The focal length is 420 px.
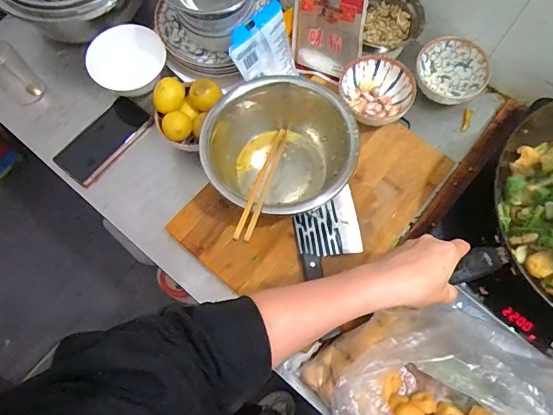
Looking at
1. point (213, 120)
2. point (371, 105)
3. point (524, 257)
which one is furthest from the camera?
point (371, 105)

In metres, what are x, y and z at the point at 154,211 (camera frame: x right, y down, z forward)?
(-0.200, 0.007, 0.683)

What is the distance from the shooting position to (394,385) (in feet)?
1.717

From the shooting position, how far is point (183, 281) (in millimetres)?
653

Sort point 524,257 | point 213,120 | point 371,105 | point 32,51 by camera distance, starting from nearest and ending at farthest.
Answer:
point 524,257, point 213,120, point 371,105, point 32,51

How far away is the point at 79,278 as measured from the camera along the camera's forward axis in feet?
5.132

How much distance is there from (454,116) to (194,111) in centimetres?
44.0

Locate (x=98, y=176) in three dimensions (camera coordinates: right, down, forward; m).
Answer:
(-0.293, -0.052, 0.689)

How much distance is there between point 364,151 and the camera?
2.197ft

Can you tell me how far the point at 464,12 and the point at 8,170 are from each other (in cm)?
145.9

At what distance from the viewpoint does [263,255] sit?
610 millimetres

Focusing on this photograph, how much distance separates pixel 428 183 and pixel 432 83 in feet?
0.664

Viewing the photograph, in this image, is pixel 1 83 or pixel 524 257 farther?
pixel 1 83

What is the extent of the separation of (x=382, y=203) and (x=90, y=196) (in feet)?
1.538

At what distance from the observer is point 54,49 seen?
798 millimetres

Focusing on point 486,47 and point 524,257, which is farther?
point 486,47

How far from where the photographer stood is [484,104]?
721 mm

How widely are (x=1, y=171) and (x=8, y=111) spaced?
84.8 centimetres

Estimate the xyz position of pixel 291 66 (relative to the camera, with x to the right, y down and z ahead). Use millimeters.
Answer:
(25, -237, 698)

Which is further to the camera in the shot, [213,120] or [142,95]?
[142,95]

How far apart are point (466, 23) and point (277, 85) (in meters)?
0.332

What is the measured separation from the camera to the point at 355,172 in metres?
0.663

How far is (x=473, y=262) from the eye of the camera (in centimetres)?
45.0
